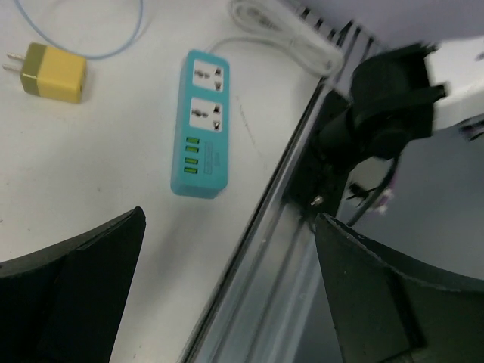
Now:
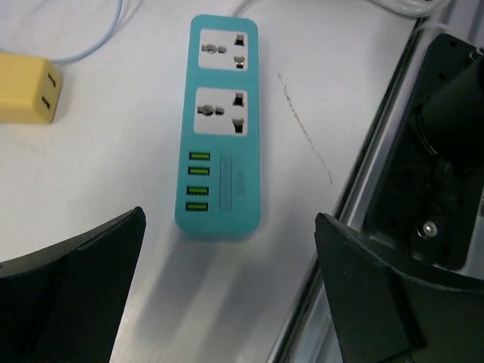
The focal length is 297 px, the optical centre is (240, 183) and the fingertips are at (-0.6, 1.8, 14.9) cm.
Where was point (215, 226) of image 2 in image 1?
[201, 183]
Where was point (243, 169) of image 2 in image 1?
[219, 151]
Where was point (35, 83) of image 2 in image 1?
[78, 75]
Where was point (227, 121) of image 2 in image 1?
[209, 121]
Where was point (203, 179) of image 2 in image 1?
[195, 154]
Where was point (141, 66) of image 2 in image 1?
[146, 74]
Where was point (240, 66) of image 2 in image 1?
[218, 88]
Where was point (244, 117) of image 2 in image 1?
[220, 120]
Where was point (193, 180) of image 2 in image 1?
[189, 154]
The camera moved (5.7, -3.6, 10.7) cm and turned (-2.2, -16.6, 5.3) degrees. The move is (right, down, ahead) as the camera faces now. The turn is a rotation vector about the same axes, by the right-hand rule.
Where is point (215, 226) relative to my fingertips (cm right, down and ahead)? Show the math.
Match in image 1: (201, 183)
Lens distortion: small
Without the rotation = (201, 183) rotated by (2.2, 16.6, -5.3) degrees = (287, 171)
Disparity in x = 287 - 215 = 72 px
Pixels from centre = 287 - 240 = 47 px
Depth = (focal length * move right - pixels from centre * move ahead) / disparity = (297 * 5.7 - 47 * 10.7) / 72 = (1692.9 - 502.9) / 72 = 1190 / 72 = 16.5 cm
Right of the camera = (x - centre x) * depth / focal length = (215 - 240) * 16.5 / 297 = -1.4 cm
Down from the camera = (y - centre y) * depth / focal length = (226 - 183) * 16.5 / 297 = 2.4 cm
From the fingertips = (right, down, depth) - fingertips = (-1.4, 2.4, 16.5) - (-0.6, 1.8, 14.9) = (-0.8, 0.6, 1.6) cm
Between the fingers? maybe
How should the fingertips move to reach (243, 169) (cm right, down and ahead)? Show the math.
Match in image 1: (219, 151)
Lens distortion: small
Without the rotation = (219, 151) rotated by (2.2, 16.6, -5.3) degrees = (303, 137)
Disparity in x = 303 - 243 = 60 px
Pixels from centre = 303 - 240 = 63 px
Depth = (focal length * move right - pixels from centre * move ahead) / disparity = (297 * 5.7 - 63 * 10.7) / 60 = (1692.9 - 674.1) / 60 = 1018.8 / 60 = 17.0 cm
Right of the camera = (x - centre x) * depth / focal length = (243 - 240) * 17.0 / 297 = 0.2 cm
Down from the camera = (y - centre y) * depth / focal length = (169 - 183) * 17.0 / 297 = -0.8 cm
From the fingertips = (right, down, depth) - fingertips = (0.2, -0.8, 17.0) - (-0.6, 1.8, 14.9) = (0.8, -2.6, 2.1) cm
Between the fingers? no
